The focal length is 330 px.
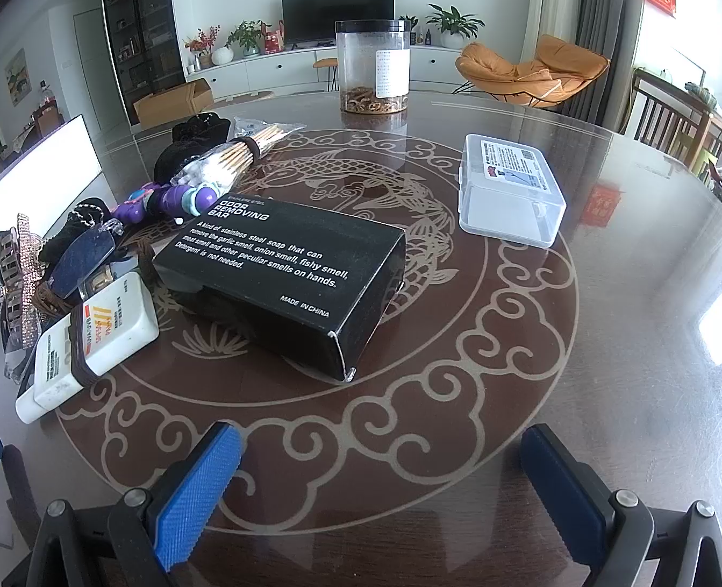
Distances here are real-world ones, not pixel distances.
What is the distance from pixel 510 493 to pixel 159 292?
19.6cm

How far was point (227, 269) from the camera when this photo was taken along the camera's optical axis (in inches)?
4.78

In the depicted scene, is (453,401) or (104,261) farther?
(104,261)

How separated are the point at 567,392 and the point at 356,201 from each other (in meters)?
0.164

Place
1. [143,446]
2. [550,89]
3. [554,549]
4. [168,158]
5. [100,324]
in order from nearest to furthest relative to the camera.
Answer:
[554,549] < [143,446] < [100,324] < [168,158] < [550,89]

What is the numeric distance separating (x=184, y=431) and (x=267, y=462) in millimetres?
39

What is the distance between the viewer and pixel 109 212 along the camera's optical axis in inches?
7.75

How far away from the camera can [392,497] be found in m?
0.094

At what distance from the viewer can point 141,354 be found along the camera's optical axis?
0.137 metres

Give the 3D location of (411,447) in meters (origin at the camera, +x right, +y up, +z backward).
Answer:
(0.017, -0.054, -0.106)

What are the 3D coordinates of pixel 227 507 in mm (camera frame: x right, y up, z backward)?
(-49, -73, -92)

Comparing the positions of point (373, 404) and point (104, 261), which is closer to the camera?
point (373, 404)

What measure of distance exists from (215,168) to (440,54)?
2.691m

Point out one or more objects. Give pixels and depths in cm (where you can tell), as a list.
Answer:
- clear plastic case (508, 192)
- tall clear jar (373, 64)
- black box (287, 274): 11.7 cm
- bottle (93, 332): 12.8 cm

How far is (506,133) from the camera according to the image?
0.310m

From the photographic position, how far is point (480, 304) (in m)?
0.148

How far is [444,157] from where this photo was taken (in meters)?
0.256

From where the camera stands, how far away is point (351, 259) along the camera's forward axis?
120mm
